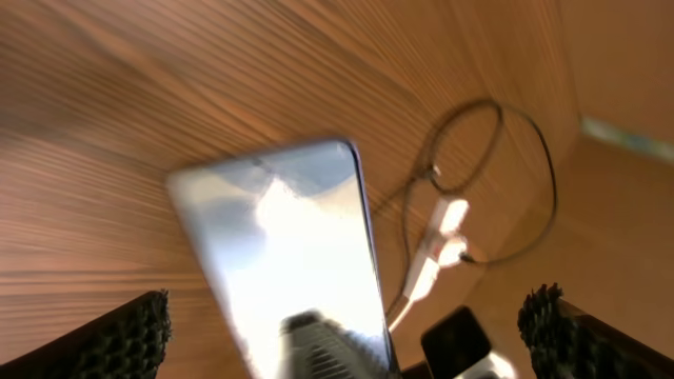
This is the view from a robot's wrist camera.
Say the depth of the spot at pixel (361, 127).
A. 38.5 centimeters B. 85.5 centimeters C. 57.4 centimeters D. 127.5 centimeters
A.
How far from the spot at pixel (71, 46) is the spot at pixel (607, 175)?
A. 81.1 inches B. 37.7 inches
B.
